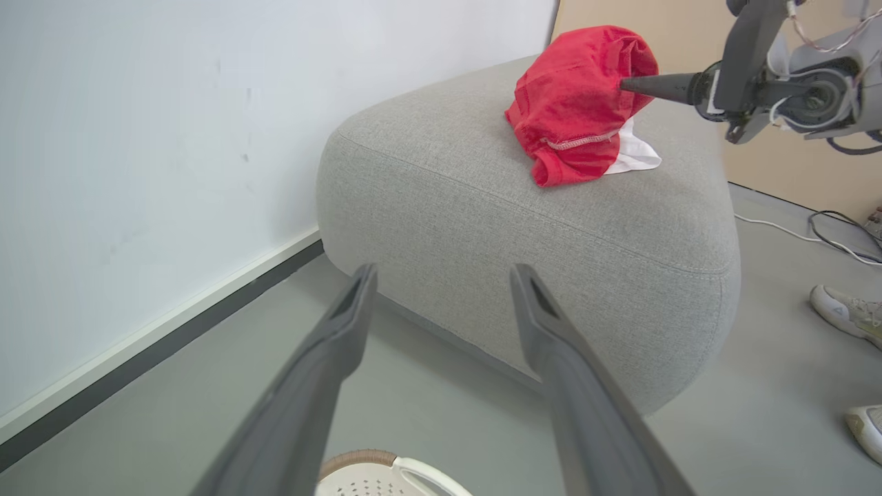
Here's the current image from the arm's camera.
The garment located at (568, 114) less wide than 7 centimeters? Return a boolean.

false

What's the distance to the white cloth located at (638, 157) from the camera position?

38.7 centimeters or so.

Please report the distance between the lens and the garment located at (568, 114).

34.5 centimeters from the camera.

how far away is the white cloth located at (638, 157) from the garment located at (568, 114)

Roughly 11.1 centimeters in a straight line.

